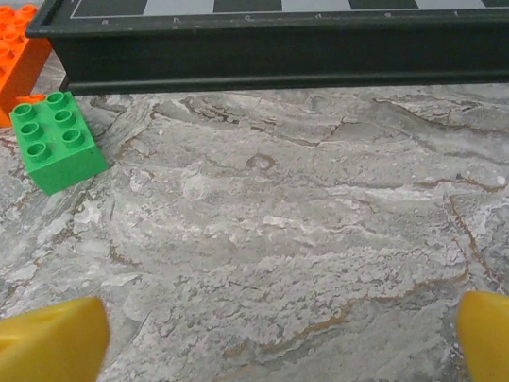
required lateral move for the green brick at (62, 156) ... left
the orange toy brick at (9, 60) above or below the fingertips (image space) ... above
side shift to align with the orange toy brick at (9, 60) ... 161mm left
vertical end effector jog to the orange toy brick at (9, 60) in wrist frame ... 40mm up
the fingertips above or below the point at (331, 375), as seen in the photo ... above
